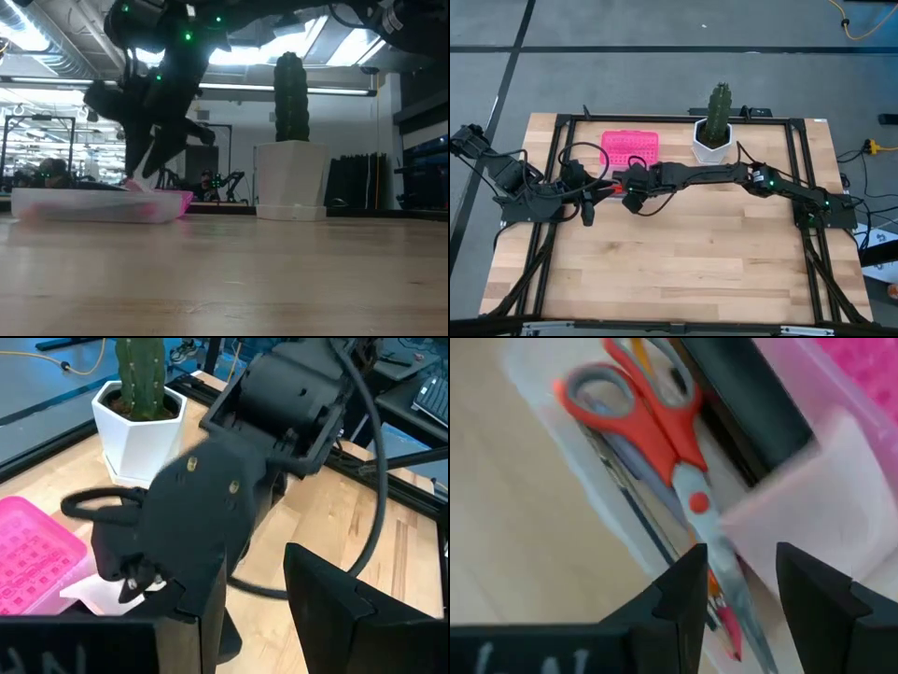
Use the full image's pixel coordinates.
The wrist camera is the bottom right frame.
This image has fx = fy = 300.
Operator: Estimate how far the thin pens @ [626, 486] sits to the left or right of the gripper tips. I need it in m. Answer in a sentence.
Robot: Lining my fingers up with the thin pens @ [626, 486] takes a sideways move of 0.061 m left.
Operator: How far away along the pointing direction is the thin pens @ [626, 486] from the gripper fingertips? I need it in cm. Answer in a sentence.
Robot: Only counting the approach direction, the thin pens @ [626, 486] is forward of the fingertip plane by 6.5 cm.
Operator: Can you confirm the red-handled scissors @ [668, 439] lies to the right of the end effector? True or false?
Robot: False
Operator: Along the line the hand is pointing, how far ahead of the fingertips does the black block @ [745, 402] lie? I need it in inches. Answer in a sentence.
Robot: The black block @ [745, 402] lies ahead of the gripper tips, along the gripper axis, by 1.6 in.
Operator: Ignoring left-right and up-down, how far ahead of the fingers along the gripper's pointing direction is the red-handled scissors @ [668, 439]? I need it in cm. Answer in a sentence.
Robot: Along where the gripper points, the separation between its tips and the red-handled scissors @ [668, 439] is 5.3 cm.
